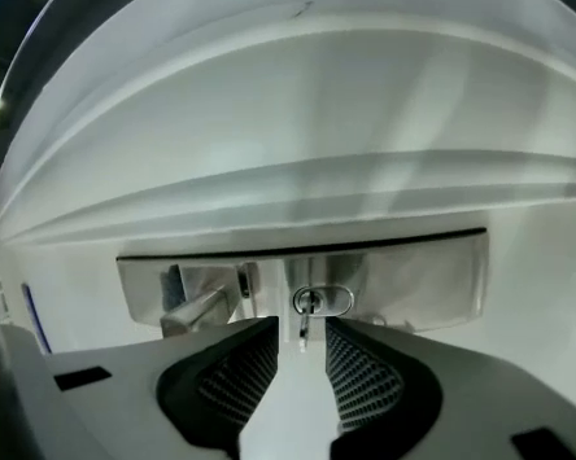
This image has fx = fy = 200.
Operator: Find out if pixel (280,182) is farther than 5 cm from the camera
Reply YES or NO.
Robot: YES
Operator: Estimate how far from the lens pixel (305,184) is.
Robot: Around 9.6 cm
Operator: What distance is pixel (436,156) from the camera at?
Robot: Around 7.9 cm
